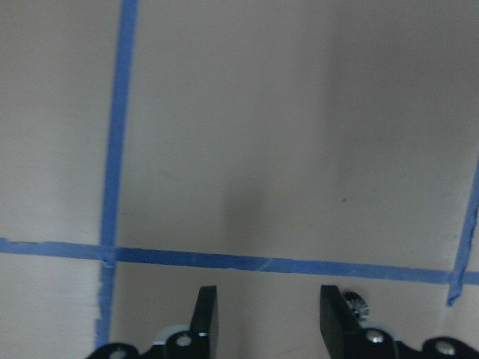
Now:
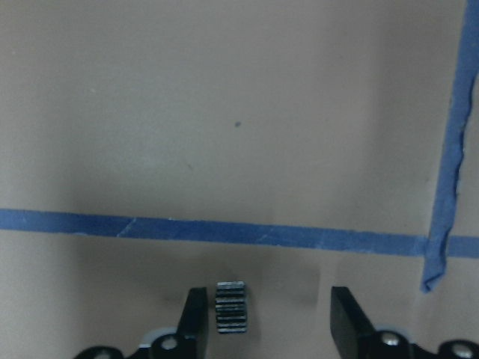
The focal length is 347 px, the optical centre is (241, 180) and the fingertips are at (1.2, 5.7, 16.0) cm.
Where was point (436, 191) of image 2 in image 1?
[459, 243]
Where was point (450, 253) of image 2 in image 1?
[465, 282]
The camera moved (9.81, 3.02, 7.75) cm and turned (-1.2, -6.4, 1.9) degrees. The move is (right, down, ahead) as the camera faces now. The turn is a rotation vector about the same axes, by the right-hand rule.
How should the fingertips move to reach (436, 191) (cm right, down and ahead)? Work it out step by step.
Same point in image 1: (459, 243)
Lens distortion: small
Without the rotation = (459, 243) rotated by (1.2, 6.4, -1.9) degrees = (519, 232)
Parallax in x = 519 - 436 = 83 px
Pixels from centre = 519 - 241 = 278 px
Depth = (focal length * move right - pixels from centre * move ahead) / parallax = (347 * 9.81 - 278 * 7.75) / 83 = (3404.07 - 2154.5) / 83 = 1249.57 / 83 = 15.1 cm
Right of the camera = (x - centre x) * depth / focal length = (436 - 241) * 15.1 / 347 = 8.5 cm
Down from the camera = (y - centre y) * depth / focal length = (191 - 180) * 15.1 / 347 = 0.5 cm
Offset = (right, down, depth) - fingertips = (8.5, 0.5, 15.1) - (1.2, 5.7, 16.0) = (7.3, -5.2, -0.9) cm
If I closed now, would that point be between the fingertips? no
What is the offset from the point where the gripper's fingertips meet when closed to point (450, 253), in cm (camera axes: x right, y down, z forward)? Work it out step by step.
Same point in image 1: (465, 282)
Lens distortion: small
Without the rotation = (465, 282) rotated by (1.2, 6.4, -1.9) degrees = (526, 274)
Parallax in x = 526 - 450 = 76 px
Pixels from centre = 526 - 241 = 285 px
Depth = (focal length * move right - pixels from centre * move ahead) / parallax = (347 * 9.81 - 285 * 7.75) / 76 = (3404.07 - 2208.75) / 76 = 1195.32 / 76 = 15.7 cm
Right of the camera = (x - centre x) * depth / focal length = (450 - 241) * 15.7 / 347 = 9.5 cm
Down from the camera = (y - centre y) * depth / focal length = (253 - 180) * 15.7 / 347 = 3.3 cm
Offset = (right, down, depth) - fingertips = (9.5, 3.3, 15.7) - (1.2, 5.7, 16.0) = (8.3, -2.4, -0.3) cm
If I closed now, would that point be between the fingertips? no
